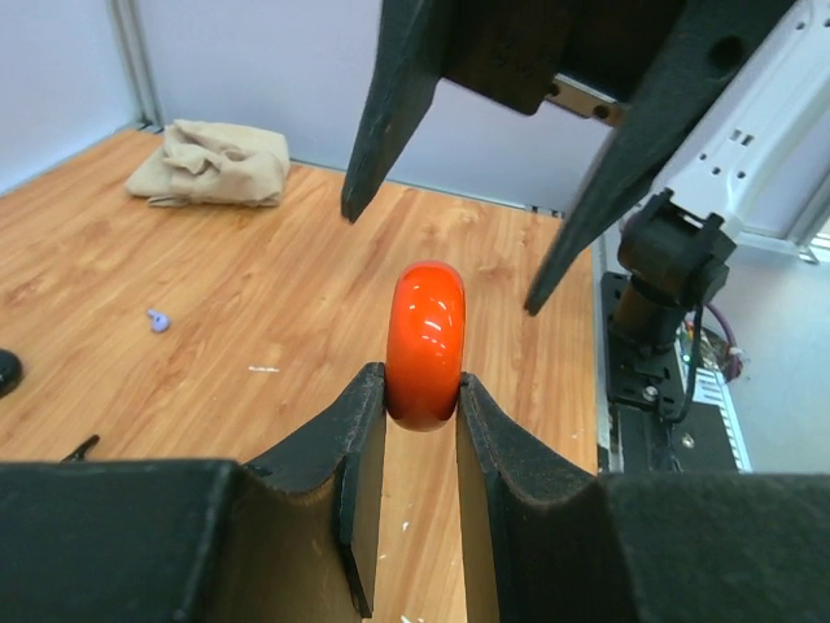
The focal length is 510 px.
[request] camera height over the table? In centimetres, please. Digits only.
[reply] 34.5
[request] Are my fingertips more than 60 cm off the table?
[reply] No
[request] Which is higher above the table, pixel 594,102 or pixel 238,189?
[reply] pixel 594,102
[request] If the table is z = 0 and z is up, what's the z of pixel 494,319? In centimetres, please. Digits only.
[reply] 0.0
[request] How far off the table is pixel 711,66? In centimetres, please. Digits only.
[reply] 31.6
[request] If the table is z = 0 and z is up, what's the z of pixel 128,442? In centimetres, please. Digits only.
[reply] 0.0
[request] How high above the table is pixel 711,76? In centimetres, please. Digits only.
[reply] 31.4
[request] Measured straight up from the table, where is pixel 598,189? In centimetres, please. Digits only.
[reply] 28.4
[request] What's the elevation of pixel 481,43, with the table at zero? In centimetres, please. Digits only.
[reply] 30.1
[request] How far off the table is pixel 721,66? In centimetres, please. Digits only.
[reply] 31.6
